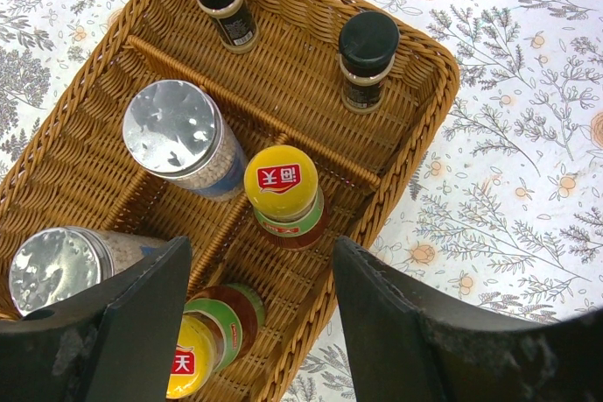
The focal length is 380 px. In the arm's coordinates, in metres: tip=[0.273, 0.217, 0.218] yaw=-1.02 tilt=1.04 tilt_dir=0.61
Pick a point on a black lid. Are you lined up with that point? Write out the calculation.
Black lid: at (370, 31)
Going straight down, the gripper lands at: (279, 249)
Error right in the picture ≈ 0.067 m
Error up in the picture ≈ 0.147 m
Picture right, in the arm's axes = (cos(yaw), sin(yaw)) = (cos(-1.02), sin(-1.02)) = (0.523, -0.852)
Picture up, in the arm's axes = (-sin(yaw), cos(yaw)) = (0.852, 0.523)
Move = error right · picture right + error up · picture up = 0.067 · (0.523, -0.852) + 0.147 · (0.852, 0.523) = (0.160, 0.020) m
New position = tip + move = (0.273, 0.217) + (0.160, 0.020) = (0.433, 0.237) m
Distance to move = √(0.160² + 0.020²) = 0.161 m
Lined up (within 0.02 m)? 0.161 ≥ 0.02, so no
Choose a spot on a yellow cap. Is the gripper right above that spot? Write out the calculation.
Yellow cap: at (280, 179)
Going straight down, the gripper lands at: (279, 249)
Error right in the picture ≈ 0.008 m
Error up in the picture ≈ 0.028 m
Picture right, in the arm's axes = (cos(yaw), sin(yaw)) = (cos(-1.02), sin(-1.02)) = (0.523, -0.852)
Picture up, in the arm's axes = (-sin(yaw), cos(yaw)) = (0.852, 0.523)
Move = error right · picture right + error up · picture up = 0.008 · (0.523, -0.852) + 0.028 · (0.852, 0.523) = (0.028, 0.008) m
New position = tip + move = (0.273, 0.217) + (0.028, 0.008) = (0.301, 0.225) m
Distance to move = √(0.028² + 0.008²) = 0.029 m
Lined up (within 0.02 m)? 0.029 ≥ 0.02, so no
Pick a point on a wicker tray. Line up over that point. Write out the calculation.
Wicker tray: at (76, 183)
Going straight down, the gripper lands at: (279, 249)
Error right in the picture ≈ -0.209 m
Error up in the picture ≈ 0.070 m
Picture right, in the arm's axes = (cos(yaw), sin(yaw)) = (cos(-1.02), sin(-1.02)) = (0.523, -0.852)
Picture up, in the arm's axes = (-sin(yaw), cos(yaw)) = (0.852, 0.523)
Move = error right · picture right + error up · picture up = -0.209 · (0.523, -0.852) + 0.070 · (0.852, 0.523) = (-0.050, 0.215) m
New position = tip + move = (0.273, 0.217) + (-0.050, 0.215) = (0.223, 0.432) m
Distance to move = √((-0.050)² + 0.215²) = 0.221 m
Lined up to begin with (within 0.02 m)? 0.221 ≥ 0.02, so no
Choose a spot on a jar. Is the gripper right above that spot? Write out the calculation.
Jar: at (179, 138)
Going straight down, the gripper lands at: (279, 249)
Error right in the picture ≈ -0.053 m
Error up in the picture ≈ 0.062 m
Picture right, in the arm's axes = (cos(yaw), sin(yaw)) = (cos(-1.02), sin(-1.02)) = (0.523, -0.852)
Picture up, in the arm's axes = (-sin(yaw), cos(yaw)) = (0.852, 0.523)
Move = error right · picture right + error up · picture up = -0.053 · (0.523, -0.852) + 0.062 · (0.852, 0.523) = (0.025, 0.078) m
New position = tip + move = (0.273, 0.217) + (0.025, 0.078) = (0.298, 0.295) m
Distance to move = √(0.025² + 0.078²) = 0.082 m
Lined up (within 0.02 m)? 0.082 ≥ 0.02, so no
